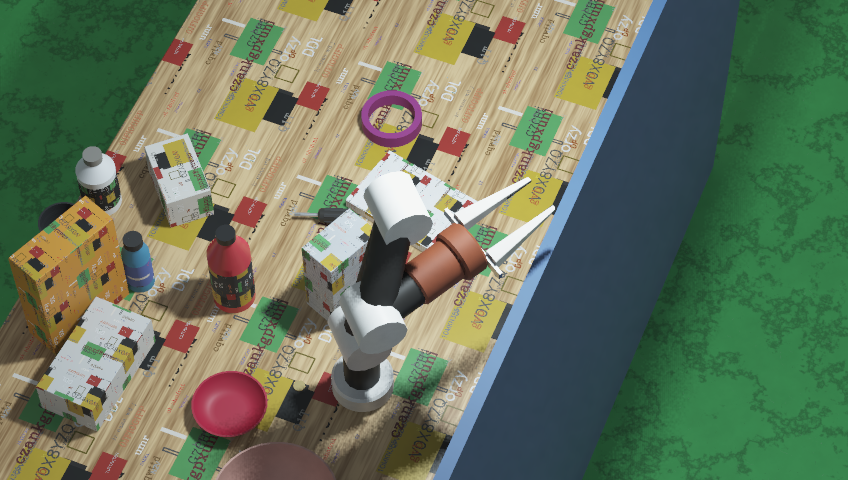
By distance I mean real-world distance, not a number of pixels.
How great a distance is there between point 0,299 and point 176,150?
114.1cm

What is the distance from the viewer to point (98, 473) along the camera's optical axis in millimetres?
3404

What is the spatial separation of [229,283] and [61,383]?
0.291m

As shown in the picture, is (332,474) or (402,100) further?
(402,100)

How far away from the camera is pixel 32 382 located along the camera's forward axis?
11.454ft

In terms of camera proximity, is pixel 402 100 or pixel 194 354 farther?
pixel 402 100

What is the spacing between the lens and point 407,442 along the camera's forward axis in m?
3.427

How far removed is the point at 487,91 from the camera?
12.433 ft

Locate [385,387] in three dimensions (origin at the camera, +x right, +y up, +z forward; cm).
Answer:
(-5.7, -21.9, 344.0)

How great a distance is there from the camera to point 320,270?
11.273ft

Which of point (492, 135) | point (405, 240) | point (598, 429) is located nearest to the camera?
point (405, 240)

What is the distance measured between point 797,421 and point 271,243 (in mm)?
1333

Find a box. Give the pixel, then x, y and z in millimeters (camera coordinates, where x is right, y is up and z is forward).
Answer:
(179, 180), at (-382, 93, 3614)

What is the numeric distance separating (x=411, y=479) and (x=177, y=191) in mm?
600

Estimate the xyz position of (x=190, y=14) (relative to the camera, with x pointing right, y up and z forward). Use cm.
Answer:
(-39.2, 37.9, 388.7)

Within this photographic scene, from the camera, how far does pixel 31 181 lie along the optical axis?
15.808ft

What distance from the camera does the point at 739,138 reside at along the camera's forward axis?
4861mm

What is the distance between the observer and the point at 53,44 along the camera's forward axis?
502.1cm
